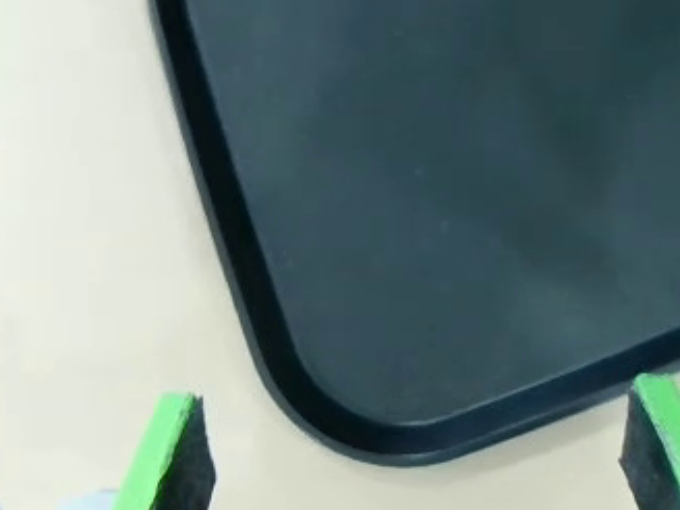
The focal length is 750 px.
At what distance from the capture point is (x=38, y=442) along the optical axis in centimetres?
32.0

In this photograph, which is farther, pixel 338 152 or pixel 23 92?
pixel 23 92

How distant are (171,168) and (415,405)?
5.50 inches

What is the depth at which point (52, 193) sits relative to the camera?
324mm

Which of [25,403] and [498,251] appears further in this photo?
[25,403]

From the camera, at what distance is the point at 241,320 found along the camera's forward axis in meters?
0.28

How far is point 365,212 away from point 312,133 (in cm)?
3.8

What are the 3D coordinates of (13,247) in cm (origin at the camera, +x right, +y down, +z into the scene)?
(-15.2, -0.1, 32.8)

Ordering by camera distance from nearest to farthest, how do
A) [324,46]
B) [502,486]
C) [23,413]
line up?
[502,486] → [324,46] → [23,413]

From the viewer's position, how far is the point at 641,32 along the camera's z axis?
0.877 ft

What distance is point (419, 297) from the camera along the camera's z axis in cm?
28.0

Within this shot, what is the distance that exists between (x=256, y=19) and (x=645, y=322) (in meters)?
0.20

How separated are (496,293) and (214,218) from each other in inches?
4.36

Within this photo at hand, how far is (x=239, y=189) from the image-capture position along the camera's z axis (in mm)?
298

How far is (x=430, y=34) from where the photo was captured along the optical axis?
28.6 cm

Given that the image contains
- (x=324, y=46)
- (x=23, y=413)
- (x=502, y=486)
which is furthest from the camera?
(x=23, y=413)

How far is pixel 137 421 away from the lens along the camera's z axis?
30.8 cm

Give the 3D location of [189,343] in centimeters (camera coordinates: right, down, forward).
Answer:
(-6.2, 3.7, 30.5)

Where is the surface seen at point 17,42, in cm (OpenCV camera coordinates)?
(-16.0, -10.0, 33.5)

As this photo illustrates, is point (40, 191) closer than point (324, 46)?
No

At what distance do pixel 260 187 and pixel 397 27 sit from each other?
0.275ft

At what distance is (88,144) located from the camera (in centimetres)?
32.1

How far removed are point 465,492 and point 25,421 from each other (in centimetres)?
19.7
